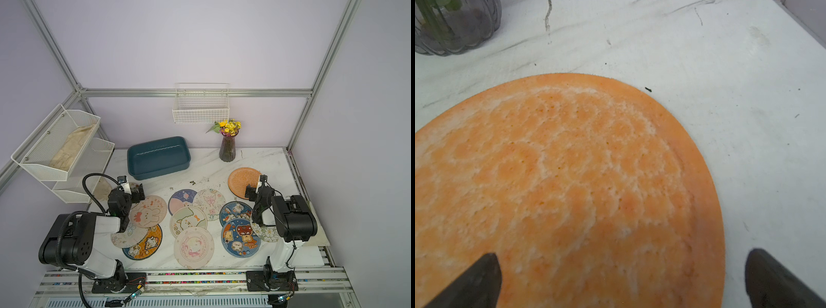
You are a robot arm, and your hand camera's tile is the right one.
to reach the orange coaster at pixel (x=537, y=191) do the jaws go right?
no
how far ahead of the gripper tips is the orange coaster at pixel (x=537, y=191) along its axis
0.058 meters
